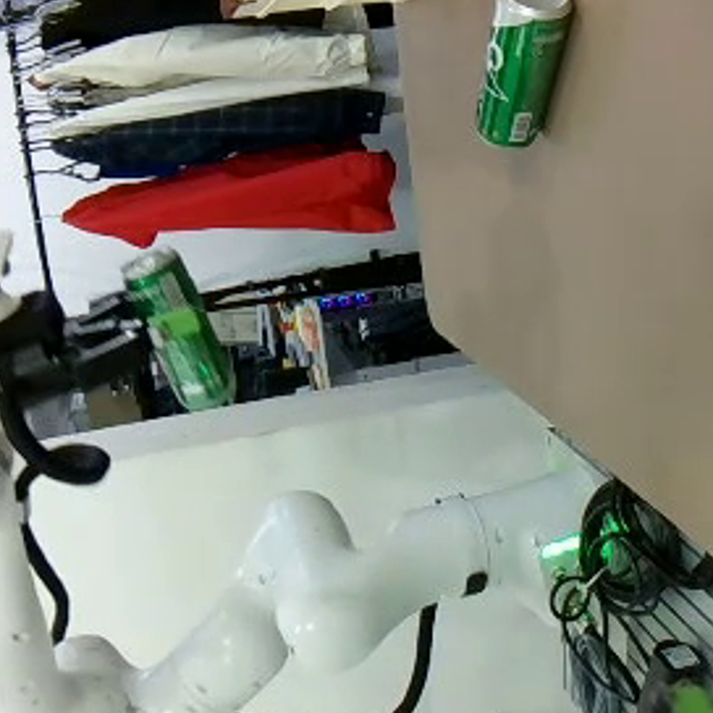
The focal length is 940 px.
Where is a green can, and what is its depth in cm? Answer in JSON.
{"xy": [195, 357], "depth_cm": 73.4}
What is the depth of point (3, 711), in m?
0.834
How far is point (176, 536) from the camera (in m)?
2.116
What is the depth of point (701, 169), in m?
0.511
